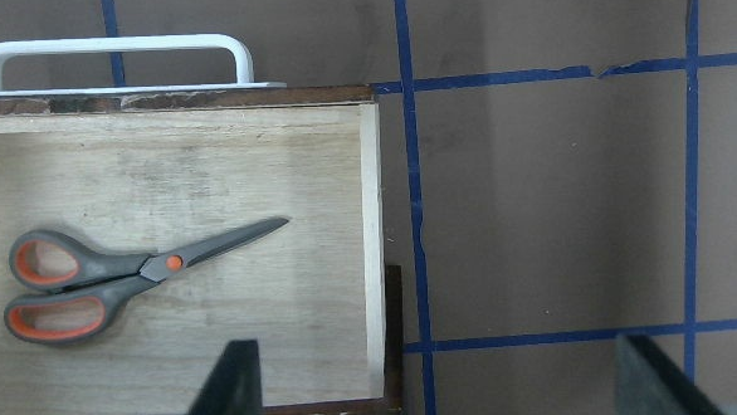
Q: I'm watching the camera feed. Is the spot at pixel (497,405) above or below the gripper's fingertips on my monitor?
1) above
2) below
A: 2
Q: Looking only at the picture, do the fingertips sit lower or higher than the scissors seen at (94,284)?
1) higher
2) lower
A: 2
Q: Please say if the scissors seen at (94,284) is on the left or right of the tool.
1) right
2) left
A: 2
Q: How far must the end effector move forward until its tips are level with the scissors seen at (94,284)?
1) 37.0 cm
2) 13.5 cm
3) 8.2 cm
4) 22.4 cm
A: 4
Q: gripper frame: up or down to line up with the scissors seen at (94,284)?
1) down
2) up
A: 1
